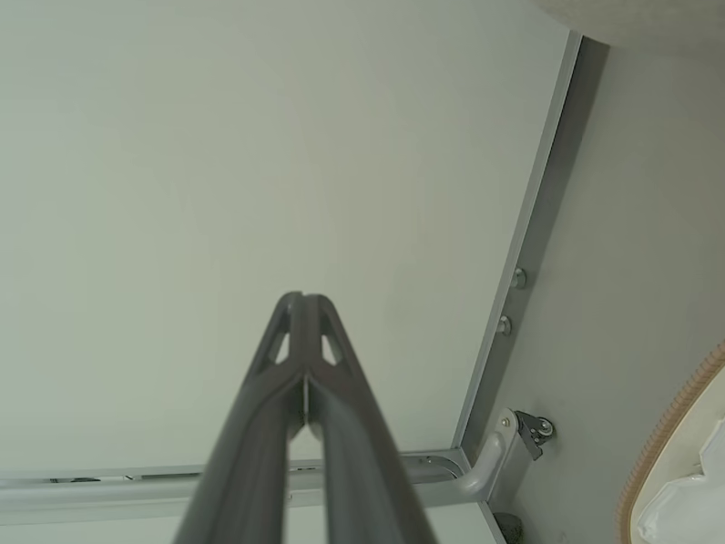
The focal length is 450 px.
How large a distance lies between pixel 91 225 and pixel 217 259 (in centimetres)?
19.0

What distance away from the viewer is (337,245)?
704 mm

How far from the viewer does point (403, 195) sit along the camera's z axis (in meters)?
0.687

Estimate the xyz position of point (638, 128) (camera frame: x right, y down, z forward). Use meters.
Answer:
(0.352, -0.184, 0.624)

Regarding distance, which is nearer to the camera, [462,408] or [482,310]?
[482,310]

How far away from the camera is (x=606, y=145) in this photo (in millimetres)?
679

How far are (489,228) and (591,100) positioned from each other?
0.759 ft

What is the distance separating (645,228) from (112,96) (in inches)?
27.71

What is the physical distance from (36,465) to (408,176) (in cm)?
88.7

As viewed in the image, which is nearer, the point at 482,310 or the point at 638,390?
the point at 638,390

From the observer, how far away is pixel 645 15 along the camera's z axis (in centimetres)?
25.4

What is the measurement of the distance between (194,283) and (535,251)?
0.592m

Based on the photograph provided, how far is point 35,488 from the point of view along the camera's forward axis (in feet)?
2.347

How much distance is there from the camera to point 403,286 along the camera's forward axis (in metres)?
0.766

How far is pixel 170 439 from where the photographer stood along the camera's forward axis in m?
0.820

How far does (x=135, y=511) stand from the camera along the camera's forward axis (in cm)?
73.1

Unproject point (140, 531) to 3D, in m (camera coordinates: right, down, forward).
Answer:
(-0.375, 0.446, 0.704)

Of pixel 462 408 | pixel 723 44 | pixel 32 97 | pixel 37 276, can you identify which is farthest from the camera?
pixel 462 408

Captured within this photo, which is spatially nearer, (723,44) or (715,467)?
(723,44)

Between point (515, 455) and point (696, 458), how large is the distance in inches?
20.06

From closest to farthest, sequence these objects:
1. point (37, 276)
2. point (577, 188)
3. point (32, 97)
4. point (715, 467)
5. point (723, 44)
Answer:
1. point (723, 44)
2. point (715, 467)
3. point (32, 97)
4. point (37, 276)
5. point (577, 188)

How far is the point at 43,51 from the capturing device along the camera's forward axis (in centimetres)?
48.7

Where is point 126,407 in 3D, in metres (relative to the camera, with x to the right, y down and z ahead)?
(-0.432, 0.252, 0.761)
